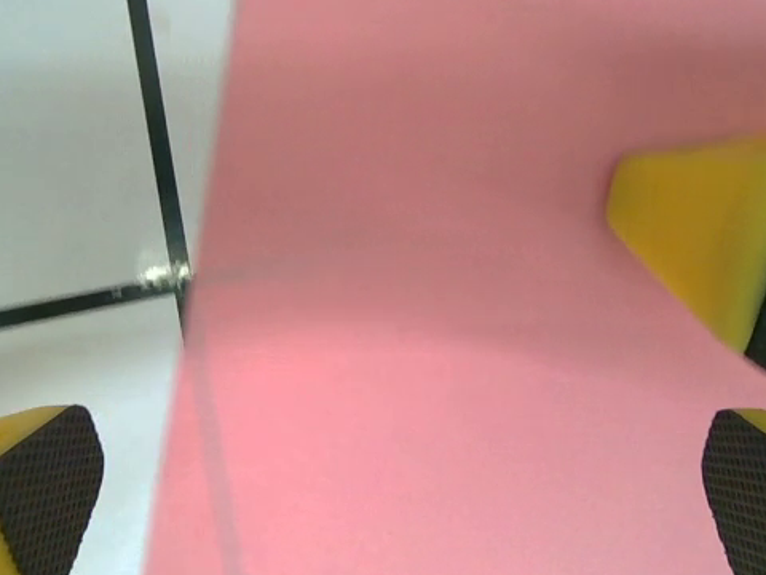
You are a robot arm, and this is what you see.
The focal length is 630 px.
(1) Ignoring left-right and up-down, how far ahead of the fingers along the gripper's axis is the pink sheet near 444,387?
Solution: 6 cm more.
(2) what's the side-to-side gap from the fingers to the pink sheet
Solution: 1 cm to the right, roughly.
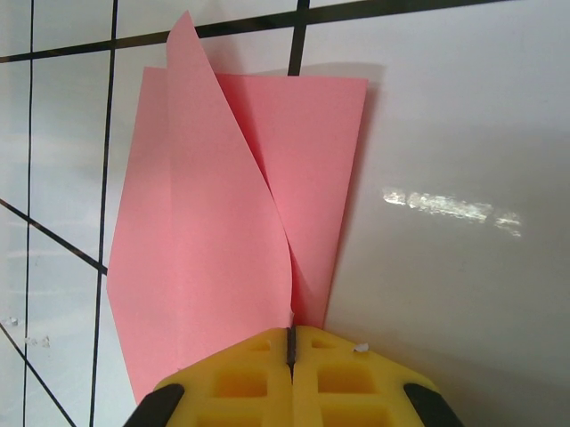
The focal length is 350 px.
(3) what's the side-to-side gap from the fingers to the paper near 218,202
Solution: 2 cm to the left, roughly.
